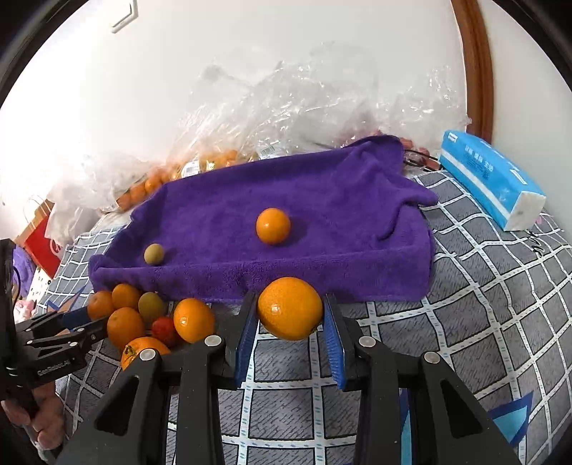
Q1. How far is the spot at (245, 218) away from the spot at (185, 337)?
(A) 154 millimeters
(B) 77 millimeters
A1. (A)

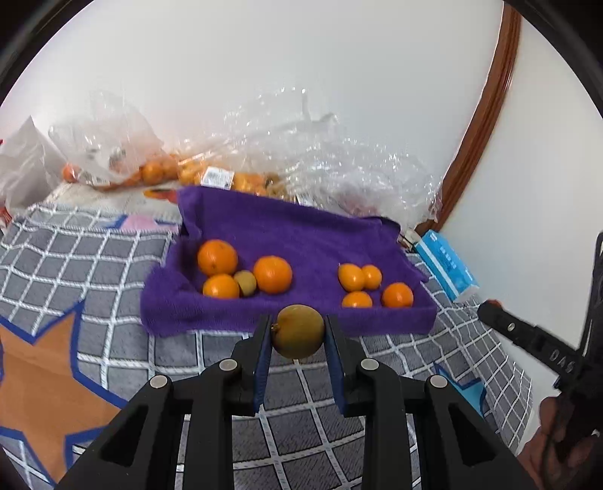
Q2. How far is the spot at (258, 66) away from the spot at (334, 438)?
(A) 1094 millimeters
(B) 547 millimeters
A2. (B)

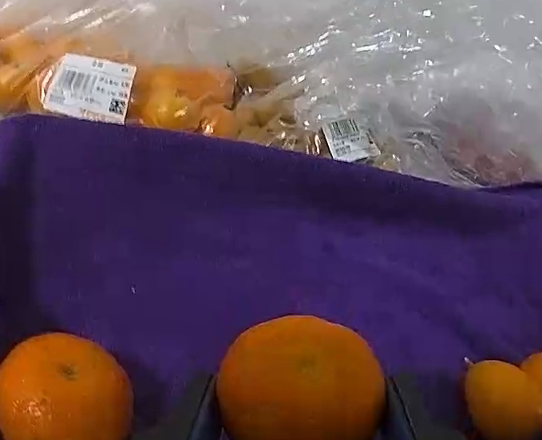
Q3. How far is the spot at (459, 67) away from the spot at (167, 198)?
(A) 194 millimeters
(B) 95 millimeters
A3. (A)

